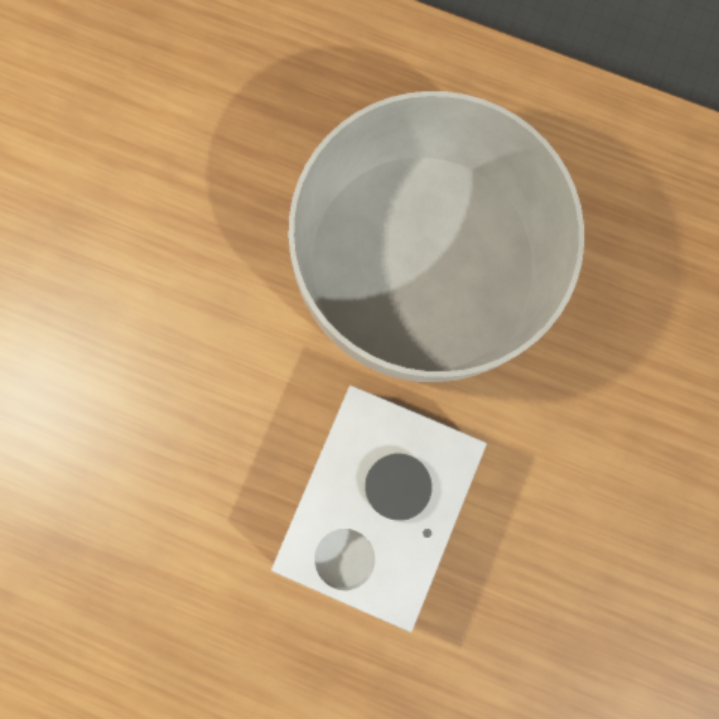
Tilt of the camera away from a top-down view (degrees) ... 9
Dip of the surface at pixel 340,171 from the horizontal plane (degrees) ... 78
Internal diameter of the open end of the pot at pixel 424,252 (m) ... 0.182
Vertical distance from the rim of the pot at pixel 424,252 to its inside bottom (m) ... 0.080
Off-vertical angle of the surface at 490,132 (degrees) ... 4
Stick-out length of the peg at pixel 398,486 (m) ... 0.008
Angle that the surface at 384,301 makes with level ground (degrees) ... 0
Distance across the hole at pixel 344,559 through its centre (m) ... 0.040
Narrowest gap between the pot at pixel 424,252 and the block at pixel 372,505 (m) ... 0.016
